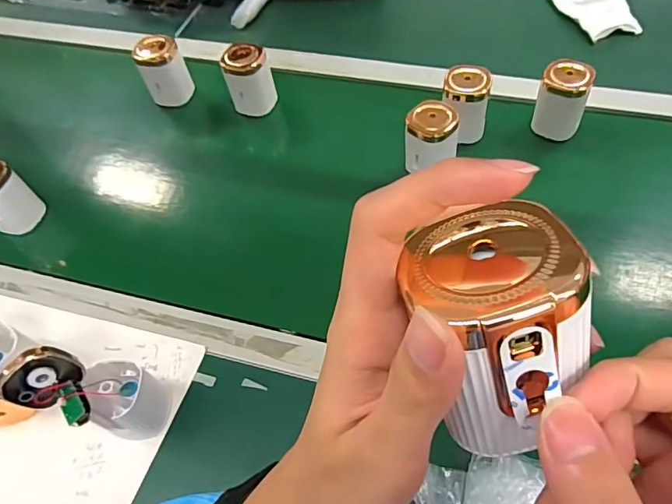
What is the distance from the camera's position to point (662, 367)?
5.35 inches

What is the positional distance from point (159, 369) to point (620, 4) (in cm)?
79.5

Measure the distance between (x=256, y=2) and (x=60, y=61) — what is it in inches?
19.39

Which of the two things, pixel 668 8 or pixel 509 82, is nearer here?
pixel 509 82

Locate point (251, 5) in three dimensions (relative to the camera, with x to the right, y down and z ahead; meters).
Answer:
(-0.125, -0.372, 0.828)

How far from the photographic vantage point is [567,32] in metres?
0.767

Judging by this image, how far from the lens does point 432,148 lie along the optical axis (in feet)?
1.945

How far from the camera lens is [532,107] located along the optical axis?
633mm

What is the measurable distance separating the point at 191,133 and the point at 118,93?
46.8 cm

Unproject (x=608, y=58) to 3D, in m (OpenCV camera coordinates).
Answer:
(0.395, -0.274, 0.724)

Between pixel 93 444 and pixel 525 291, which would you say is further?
pixel 93 444

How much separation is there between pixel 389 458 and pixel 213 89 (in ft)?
2.298

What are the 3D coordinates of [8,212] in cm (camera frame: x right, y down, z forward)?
(-38.1, -4.2, 62.5)

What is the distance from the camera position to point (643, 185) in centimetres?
58.8

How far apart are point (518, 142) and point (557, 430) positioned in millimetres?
573

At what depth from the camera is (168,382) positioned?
1.571 ft

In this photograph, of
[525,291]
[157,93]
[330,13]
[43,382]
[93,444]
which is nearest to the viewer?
[525,291]

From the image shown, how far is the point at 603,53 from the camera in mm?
727

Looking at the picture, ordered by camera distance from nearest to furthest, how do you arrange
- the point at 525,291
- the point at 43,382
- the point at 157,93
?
the point at 525,291
the point at 43,382
the point at 157,93

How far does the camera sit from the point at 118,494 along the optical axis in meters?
0.441

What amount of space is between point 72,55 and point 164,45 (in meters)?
0.474

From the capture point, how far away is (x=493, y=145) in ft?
2.128

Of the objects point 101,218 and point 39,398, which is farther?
point 101,218
